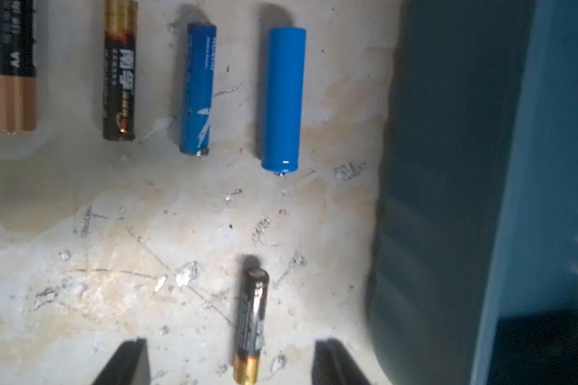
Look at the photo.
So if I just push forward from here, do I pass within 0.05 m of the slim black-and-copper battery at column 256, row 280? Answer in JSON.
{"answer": true}

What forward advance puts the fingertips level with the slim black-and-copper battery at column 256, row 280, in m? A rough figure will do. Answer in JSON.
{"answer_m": 0.05}

